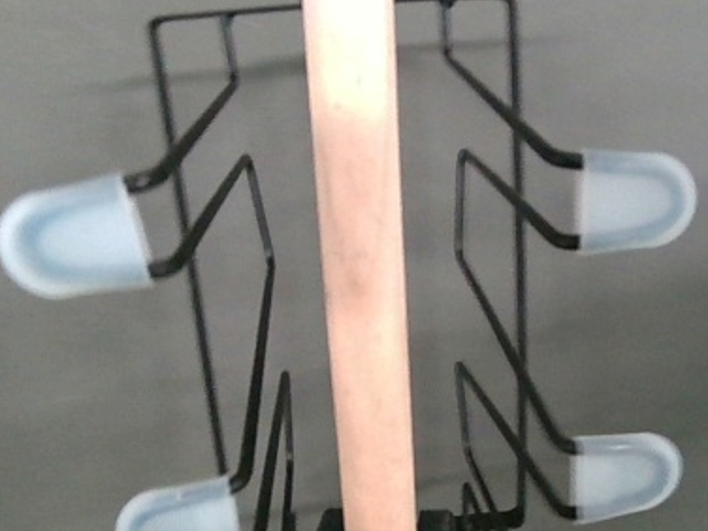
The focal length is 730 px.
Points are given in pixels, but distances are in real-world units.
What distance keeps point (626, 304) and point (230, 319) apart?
0.21 m

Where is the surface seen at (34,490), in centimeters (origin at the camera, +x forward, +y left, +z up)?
(39.6, 16.7, -11.9)

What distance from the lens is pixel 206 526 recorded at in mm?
163

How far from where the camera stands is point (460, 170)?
0.36m

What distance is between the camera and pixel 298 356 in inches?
15.12

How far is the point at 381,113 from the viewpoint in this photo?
0.386ft

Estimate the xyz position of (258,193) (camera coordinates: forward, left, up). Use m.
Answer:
(0.361, 0.045, 0.034)

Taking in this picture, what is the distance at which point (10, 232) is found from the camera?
0.472 ft

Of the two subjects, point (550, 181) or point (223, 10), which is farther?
point (550, 181)

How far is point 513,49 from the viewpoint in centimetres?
34.7

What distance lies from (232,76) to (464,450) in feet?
0.76

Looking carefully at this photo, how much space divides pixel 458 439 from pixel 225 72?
22.6 centimetres

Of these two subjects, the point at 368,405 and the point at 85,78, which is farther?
the point at 85,78

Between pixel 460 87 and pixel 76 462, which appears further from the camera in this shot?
pixel 76 462

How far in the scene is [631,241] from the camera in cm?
14.2

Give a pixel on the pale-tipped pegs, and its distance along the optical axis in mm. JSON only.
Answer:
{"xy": [74, 238], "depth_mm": 142}

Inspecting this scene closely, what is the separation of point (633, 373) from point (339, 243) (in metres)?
0.33

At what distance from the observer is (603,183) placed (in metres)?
0.14
